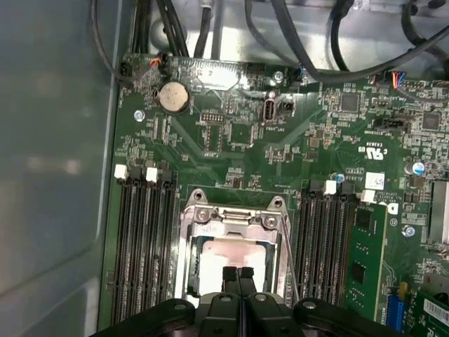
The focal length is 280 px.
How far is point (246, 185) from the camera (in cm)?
19.4
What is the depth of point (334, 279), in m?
0.190
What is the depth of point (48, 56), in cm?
12.4
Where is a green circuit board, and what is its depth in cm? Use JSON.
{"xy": [356, 133], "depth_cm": 19.4}
